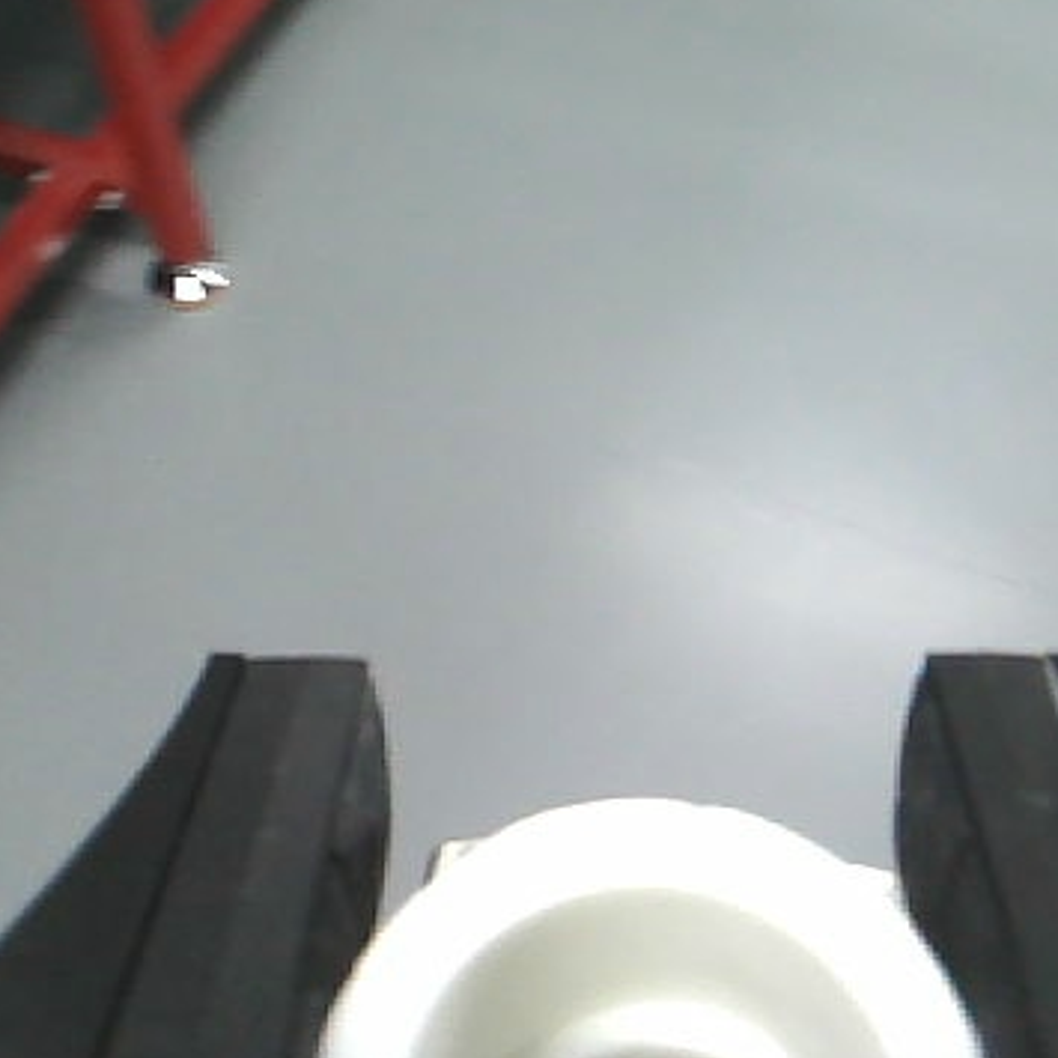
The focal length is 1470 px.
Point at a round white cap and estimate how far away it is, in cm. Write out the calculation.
Location: (660, 961)
Edge pixels: (362, 961), (937, 961)
Size in pixels = 937 - 362 = 575 px
Real size: about 3.9 cm
Distance = focal length * real size / size in pixels = 1470 * 3.9 / 575 = 10.0 cm
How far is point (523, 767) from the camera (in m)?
1.22
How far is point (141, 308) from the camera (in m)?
1.54
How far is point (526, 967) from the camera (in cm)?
10.3
